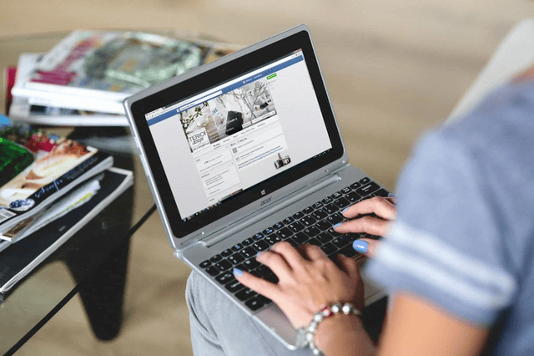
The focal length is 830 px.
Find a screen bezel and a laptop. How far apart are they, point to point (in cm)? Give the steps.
Screen bezel: pixel (214, 80), depth ~ 88.4 cm
Laptop: pixel (249, 165), depth ~ 91.2 cm
Gap in the image plane ~ 9.8 cm
Depth gap = 91.2 - 88.4 = 2.8 cm
Straight-line distance = sqrt(gap in the image plane**2 + depth gap**2) = sqrt(9.8**2 + 2.8**2) = 10.2 cm
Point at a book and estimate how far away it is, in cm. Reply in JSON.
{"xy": [104, 68], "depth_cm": 110.8}
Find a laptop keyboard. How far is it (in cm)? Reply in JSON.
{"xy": [296, 236], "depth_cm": 89.6}
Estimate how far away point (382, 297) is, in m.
0.84
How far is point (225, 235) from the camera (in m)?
0.90
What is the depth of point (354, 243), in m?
0.87
